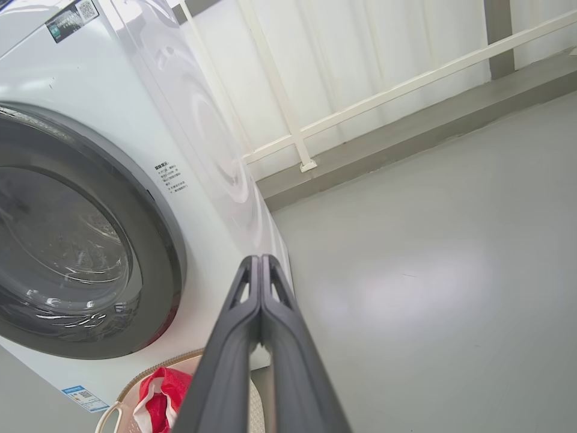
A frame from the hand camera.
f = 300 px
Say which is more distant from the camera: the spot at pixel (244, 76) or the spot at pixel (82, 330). the spot at pixel (244, 76)
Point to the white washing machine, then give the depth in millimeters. (119, 77), 339 mm
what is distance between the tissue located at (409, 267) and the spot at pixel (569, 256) no tissue visible
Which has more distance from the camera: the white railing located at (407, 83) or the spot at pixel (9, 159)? the white railing located at (407, 83)
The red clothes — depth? 498 mm
